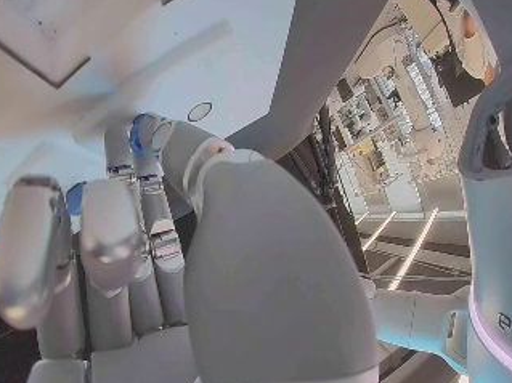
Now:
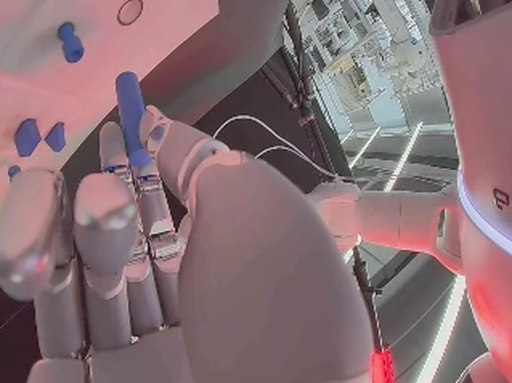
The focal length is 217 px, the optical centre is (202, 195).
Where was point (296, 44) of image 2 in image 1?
[324, 133]
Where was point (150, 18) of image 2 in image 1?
[213, 117]
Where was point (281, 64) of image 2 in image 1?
[308, 151]
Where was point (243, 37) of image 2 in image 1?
[281, 130]
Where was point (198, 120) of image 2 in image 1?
hidden
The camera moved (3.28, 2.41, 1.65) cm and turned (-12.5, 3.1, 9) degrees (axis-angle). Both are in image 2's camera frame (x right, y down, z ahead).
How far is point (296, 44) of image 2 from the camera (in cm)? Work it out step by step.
Match in image 1: (324, 133)
Lens distortion: too large to triangulate
Depth ≈ 52.5 cm
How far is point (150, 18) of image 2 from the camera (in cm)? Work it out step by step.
Match in image 1: (213, 117)
Lens distortion: too large to triangulate
Depth ≈ 16.4 cm
